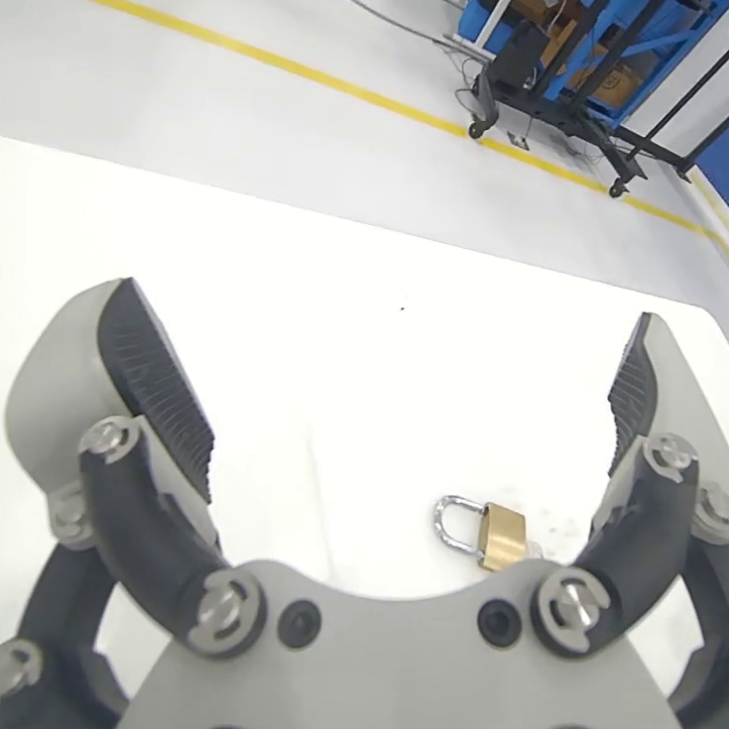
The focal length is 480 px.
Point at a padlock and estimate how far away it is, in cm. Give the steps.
Pixel: (503, 545)
Edge pixels: (480, 565), (493, 503)
Apparent size = sqrt((493 - 480)^2 + (565 - 503)^2) = 63 px
True size ≈ 4.3 cm
Distance from the camera = focal length * true size / apparent size = 480 * 4.3 / 63 = 32.8 cm
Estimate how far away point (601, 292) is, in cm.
61.5
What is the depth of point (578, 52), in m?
2.678
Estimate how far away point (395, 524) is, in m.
0.319
